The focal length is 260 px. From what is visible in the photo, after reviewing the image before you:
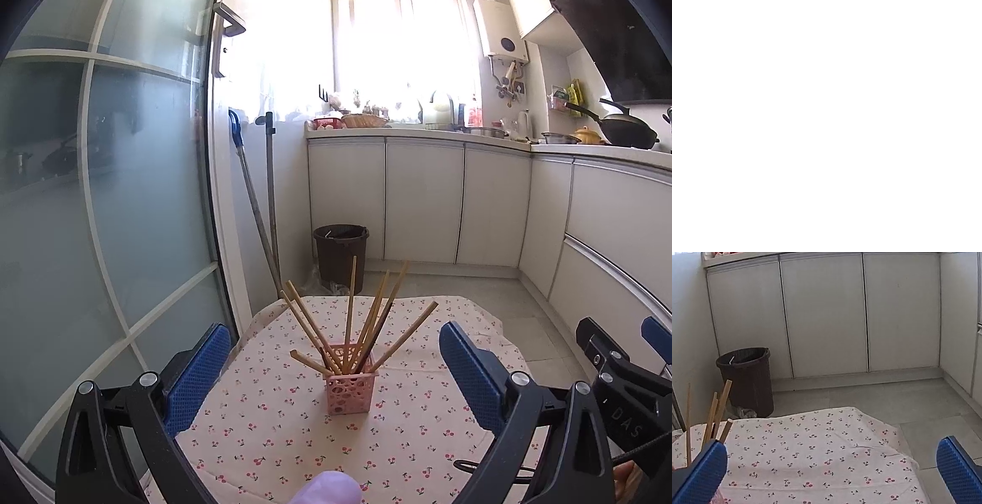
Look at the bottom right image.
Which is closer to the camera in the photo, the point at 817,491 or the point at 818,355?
the point at 817,491

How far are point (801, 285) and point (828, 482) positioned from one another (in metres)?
1.007

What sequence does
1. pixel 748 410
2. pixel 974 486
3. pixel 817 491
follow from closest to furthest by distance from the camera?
pixel 974 486 < pixel 817 491 < pixel 748 410

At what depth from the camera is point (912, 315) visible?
1.276 meters

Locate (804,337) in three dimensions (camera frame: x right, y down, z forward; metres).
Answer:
(-0.119, -0.204, 1.331)

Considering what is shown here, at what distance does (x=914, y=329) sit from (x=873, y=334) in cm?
22.8

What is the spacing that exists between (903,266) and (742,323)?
0.868 m

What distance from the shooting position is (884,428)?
65.6cm

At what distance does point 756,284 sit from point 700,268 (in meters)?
0.316

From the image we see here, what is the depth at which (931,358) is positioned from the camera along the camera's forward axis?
1.366 m

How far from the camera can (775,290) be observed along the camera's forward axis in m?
1.233

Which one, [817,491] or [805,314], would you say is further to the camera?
[805,314]

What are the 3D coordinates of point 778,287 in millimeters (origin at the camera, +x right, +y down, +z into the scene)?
(-245, -444, 1229)

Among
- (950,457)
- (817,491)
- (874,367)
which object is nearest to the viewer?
(950,457)

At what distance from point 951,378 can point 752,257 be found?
47.67 inches

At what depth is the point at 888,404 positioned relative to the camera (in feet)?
4.080

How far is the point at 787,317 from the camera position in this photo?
1289mm

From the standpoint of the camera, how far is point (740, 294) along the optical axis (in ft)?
4.072

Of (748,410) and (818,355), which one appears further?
(818,355)

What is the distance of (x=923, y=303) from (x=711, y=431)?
3.926 ft

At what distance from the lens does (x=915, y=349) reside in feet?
4.432

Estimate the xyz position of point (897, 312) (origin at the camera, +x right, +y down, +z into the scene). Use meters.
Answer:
(0.362, -0.334, 1.271)

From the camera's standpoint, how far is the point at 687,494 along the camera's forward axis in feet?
0.243
